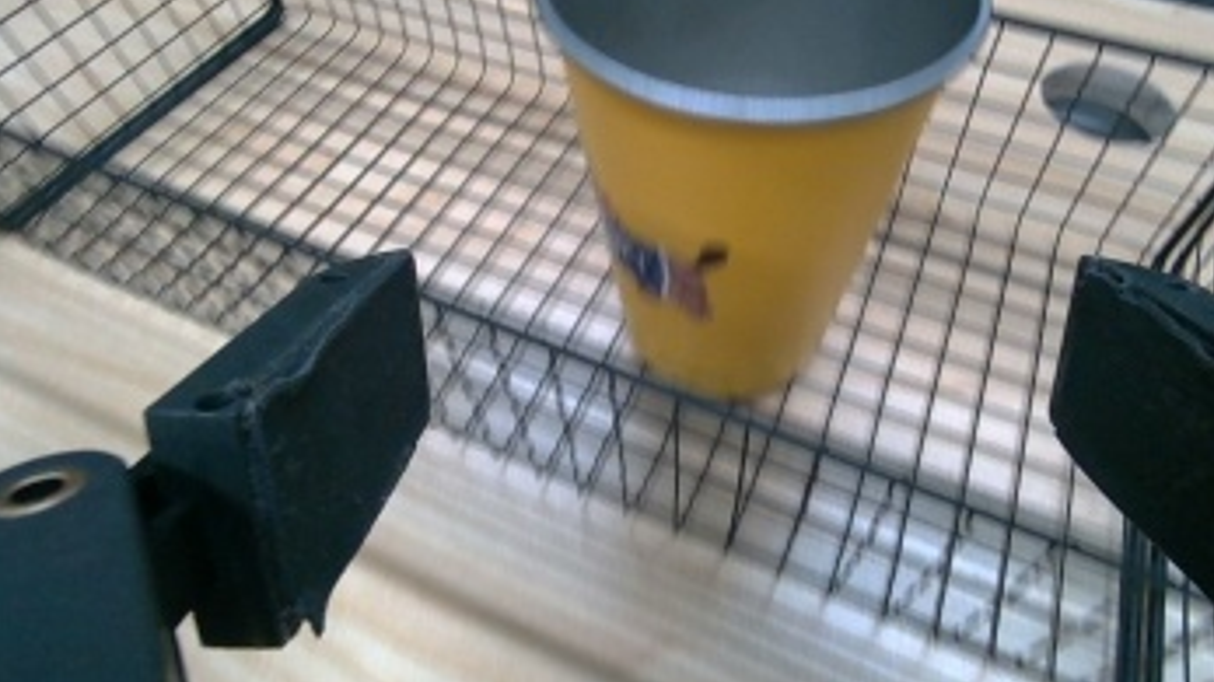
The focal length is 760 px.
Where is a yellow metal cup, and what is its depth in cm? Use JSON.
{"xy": [757, 145], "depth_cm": 12.7}
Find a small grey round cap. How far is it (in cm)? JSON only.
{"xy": [1107, 99], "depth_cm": 29.6}
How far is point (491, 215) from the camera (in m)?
0.260
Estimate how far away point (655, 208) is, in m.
0.150
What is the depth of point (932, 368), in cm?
22.1
